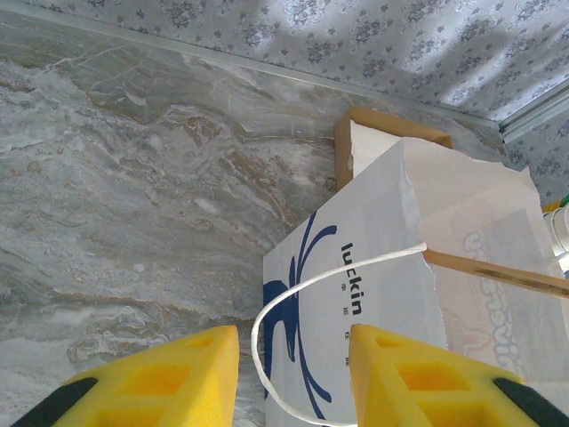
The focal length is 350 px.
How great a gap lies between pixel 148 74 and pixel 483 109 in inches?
28.51

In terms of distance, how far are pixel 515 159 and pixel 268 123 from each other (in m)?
0.662

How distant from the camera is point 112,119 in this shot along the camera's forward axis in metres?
0.457

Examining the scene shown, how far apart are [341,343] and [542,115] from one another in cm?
82.1

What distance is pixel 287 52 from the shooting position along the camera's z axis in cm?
60.5

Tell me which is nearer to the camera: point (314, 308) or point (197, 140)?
point (314, 308)

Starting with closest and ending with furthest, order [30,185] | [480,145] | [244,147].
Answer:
[30,185]
[244,147]
[480,145]

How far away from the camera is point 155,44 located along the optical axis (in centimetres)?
52.9

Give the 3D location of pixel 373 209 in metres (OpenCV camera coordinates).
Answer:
(0.057, -0.003, 0.233)

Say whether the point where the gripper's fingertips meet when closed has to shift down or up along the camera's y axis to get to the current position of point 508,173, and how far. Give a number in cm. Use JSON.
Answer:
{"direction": "up", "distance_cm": 6.5}

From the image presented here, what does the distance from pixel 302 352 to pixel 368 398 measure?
0.259 m

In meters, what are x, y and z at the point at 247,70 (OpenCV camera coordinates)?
(-0.069, -0.238, 0.577)

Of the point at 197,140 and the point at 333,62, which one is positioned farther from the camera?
the point at 333,62

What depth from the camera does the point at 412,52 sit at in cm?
62.8

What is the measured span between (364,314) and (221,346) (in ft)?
0.585

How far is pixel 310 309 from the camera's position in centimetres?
31.1

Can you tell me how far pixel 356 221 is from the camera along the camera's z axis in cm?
25.1

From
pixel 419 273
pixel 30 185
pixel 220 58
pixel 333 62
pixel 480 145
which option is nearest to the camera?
pixel 419 273

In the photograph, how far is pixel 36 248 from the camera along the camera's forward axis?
0.373m

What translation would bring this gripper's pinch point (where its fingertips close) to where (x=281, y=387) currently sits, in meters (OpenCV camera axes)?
(-0.009, 0.146, 0.270)

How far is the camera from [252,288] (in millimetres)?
450

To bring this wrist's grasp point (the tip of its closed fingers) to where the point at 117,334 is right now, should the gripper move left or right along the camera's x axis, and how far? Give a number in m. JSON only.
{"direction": "left", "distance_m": 0.186}

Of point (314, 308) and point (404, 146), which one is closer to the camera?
point (404, 146)

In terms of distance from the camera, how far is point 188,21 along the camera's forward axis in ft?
1.753

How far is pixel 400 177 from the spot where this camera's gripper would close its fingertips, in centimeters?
14.5

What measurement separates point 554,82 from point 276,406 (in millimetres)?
837

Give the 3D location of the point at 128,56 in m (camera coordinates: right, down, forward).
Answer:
(-0.232, -0.228, 0.500)
